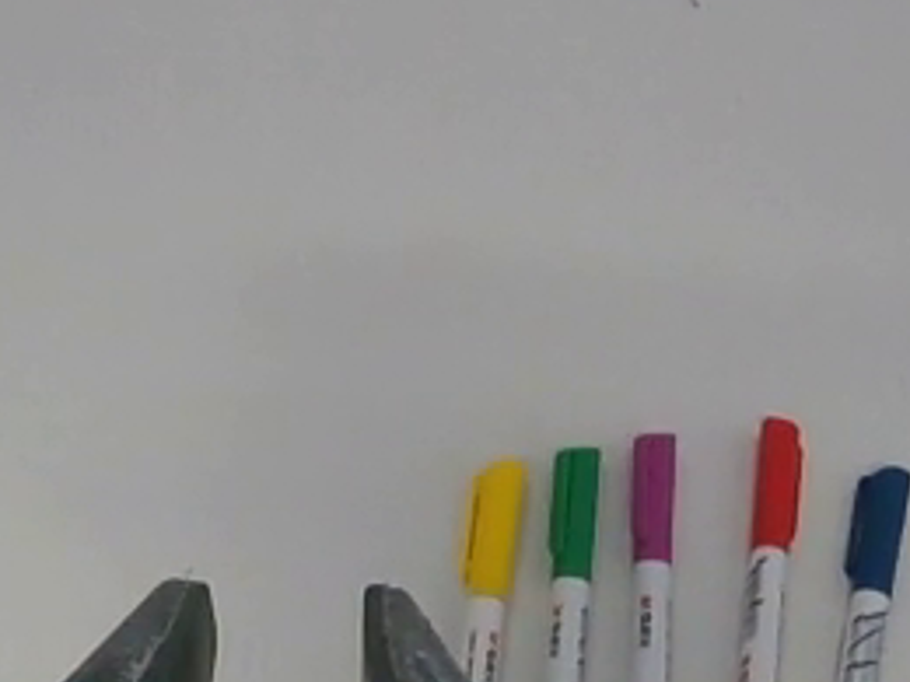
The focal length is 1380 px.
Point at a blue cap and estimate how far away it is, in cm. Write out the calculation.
Location: (880, 501)
Endpoints: (866, 586), (887, 465)
Apparent size = √((887 − 866)² + (586 − 465)²) = 123 px
Physical size ≈ 3.7 cm
Depth = focal length × physical size ÷ apparent size = 1380 × 3.7 ÷ 123 = 41.5 cm
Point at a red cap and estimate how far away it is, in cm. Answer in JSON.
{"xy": [778, 438], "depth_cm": 40.1}
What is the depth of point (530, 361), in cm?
41.1
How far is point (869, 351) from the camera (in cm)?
43.1
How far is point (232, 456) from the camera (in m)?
0.384
